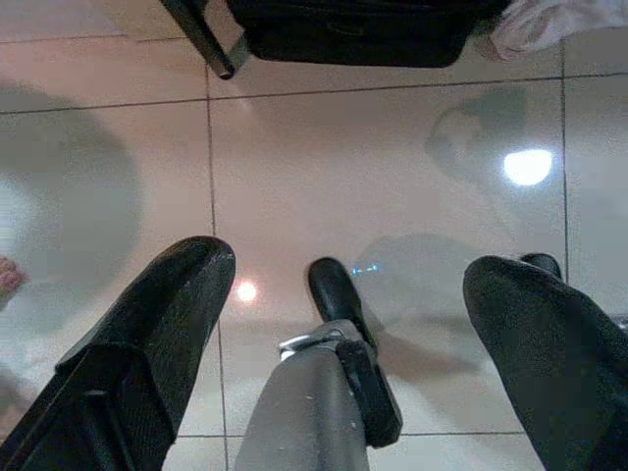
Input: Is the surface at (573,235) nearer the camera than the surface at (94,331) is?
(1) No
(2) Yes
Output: 1
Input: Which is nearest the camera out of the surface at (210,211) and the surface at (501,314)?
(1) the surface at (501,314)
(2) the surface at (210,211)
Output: 1
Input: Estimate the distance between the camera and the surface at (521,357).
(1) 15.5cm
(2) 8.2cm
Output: 2
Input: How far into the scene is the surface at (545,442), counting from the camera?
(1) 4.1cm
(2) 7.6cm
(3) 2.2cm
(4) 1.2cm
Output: 2
